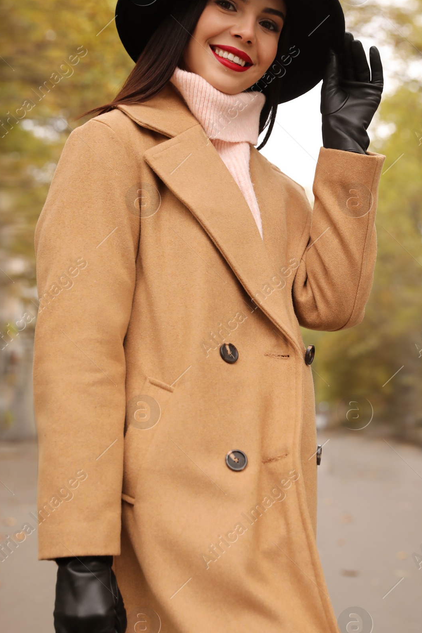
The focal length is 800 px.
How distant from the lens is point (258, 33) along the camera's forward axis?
82.2 inches

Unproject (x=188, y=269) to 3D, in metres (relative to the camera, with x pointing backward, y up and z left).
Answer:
(-1.81, 0.11, 0.05)

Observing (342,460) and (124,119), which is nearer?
(124,119)

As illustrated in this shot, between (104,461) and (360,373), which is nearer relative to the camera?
(104,461)

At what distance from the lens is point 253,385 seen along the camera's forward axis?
1.82 metres

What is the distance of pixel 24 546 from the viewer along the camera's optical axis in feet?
23.6

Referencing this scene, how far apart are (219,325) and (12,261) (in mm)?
9601

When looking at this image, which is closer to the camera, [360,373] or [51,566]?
[51,566]

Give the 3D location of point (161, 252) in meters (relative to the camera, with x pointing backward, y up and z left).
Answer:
(-1.81, 0.14, 0.11)

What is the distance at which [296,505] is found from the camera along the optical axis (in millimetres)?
1773

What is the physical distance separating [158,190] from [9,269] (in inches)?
377

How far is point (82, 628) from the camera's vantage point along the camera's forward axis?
1542 mm

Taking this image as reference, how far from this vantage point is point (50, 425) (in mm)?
1643

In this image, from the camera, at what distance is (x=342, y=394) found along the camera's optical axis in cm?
2030

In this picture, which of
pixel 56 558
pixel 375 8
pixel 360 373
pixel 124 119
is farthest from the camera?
pixel 360 373

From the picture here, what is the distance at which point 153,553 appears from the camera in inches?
65.3

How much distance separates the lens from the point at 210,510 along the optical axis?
1.70m

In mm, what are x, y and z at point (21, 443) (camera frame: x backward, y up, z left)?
(-13285, -2081, 3090)

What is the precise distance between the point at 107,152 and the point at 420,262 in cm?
1303

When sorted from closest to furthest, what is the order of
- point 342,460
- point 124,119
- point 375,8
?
point 124,119
point 375,8
point 342,460

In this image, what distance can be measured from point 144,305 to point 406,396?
1606 cm

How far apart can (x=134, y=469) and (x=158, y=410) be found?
0.13 m

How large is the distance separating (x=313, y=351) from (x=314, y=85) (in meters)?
0.92
